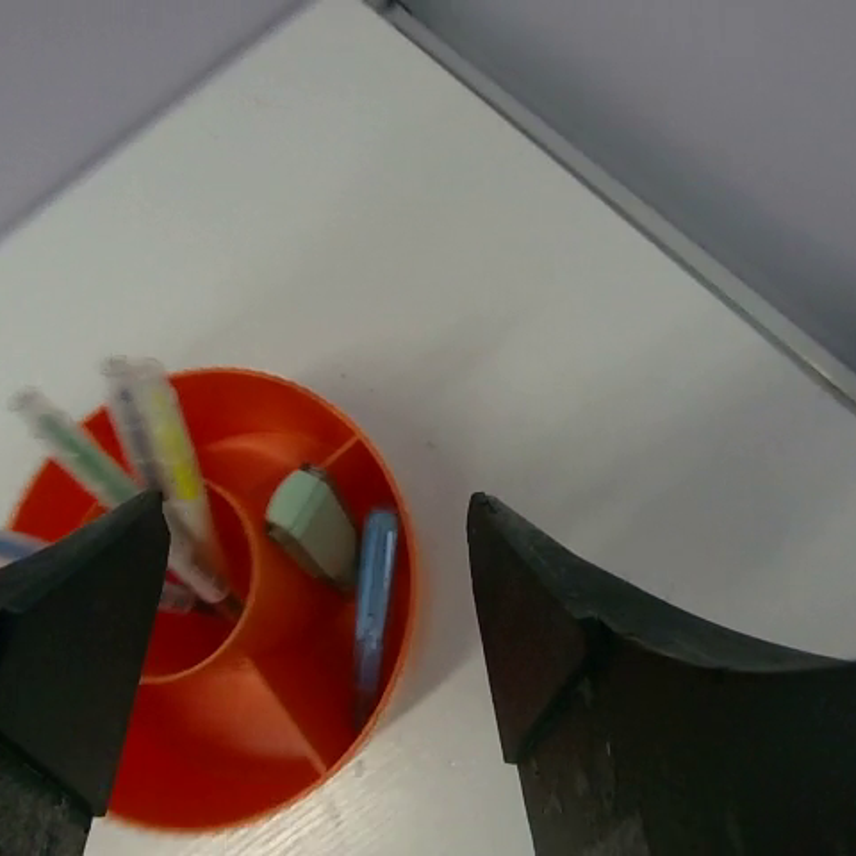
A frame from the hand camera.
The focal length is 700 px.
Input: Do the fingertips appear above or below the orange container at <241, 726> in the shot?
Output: above
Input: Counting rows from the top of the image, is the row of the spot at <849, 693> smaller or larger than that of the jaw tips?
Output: larger
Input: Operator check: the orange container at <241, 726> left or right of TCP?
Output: left
